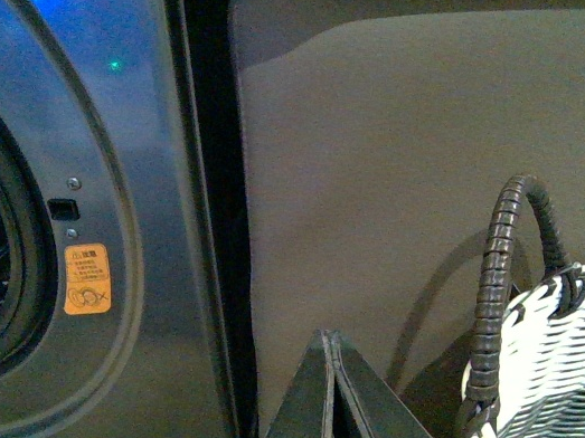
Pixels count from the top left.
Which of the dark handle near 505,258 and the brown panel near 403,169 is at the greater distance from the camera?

That's the brown panel.

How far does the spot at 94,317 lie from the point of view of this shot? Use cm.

I'd say 32.1 centimetres.

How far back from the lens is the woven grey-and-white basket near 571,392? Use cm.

31.6 centimetres.

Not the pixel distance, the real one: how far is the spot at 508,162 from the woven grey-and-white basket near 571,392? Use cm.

Approximately 17.9 centimetres.

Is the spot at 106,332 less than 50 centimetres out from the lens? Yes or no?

yes

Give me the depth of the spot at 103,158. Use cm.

I'd estimate 26.8 centimetres.

